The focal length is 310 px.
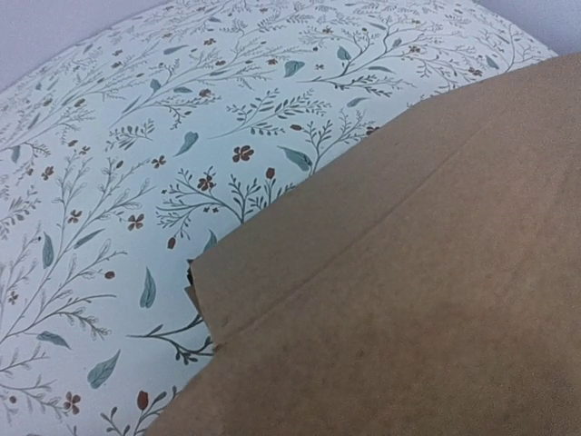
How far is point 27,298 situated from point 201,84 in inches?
9.73

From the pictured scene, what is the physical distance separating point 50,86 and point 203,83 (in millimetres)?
264

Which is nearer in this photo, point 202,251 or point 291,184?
point 202,251

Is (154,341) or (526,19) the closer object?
(154,341)

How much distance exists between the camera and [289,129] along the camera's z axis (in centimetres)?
23.9

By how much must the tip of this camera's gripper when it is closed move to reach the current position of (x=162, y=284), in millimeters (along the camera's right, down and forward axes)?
(-77, -9, 85)

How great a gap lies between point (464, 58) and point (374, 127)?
19.3 centimetres

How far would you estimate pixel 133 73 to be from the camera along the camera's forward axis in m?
0.31

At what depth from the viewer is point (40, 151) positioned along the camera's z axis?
255 millimetres

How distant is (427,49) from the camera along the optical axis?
0.30 meters

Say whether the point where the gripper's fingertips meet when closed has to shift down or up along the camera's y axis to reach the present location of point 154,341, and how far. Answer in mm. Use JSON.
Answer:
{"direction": "down", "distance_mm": 22}

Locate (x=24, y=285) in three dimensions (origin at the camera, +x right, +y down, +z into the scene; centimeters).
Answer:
(-20.6, 5.7, 17.8)

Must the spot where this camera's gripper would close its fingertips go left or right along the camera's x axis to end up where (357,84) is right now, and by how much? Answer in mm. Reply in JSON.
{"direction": "right", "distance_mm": 65}

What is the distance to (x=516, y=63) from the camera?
29.9 centimetres

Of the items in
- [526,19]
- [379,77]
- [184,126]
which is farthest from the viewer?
[526,19]

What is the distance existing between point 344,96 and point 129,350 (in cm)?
25.6

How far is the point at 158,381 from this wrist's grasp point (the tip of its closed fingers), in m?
0.10

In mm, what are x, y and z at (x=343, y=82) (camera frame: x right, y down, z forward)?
(52, -123, 269)

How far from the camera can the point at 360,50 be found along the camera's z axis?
0.990 feet

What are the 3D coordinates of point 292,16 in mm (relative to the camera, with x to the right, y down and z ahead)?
(7, -260, 354)

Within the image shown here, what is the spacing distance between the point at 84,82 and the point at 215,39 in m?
0.18

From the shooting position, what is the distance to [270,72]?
0.931 feet

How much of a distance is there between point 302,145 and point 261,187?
48 millimetres

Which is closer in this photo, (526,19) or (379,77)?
(379,77)

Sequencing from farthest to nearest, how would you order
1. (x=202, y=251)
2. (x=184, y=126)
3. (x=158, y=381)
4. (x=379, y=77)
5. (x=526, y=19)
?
(x=526, y=19) > (x=379, y=77) > (x=184, y=126) > (x=202, y=251) > (x=158, y=381)

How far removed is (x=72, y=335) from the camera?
0.523 feet

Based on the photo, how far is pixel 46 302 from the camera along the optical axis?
171mm
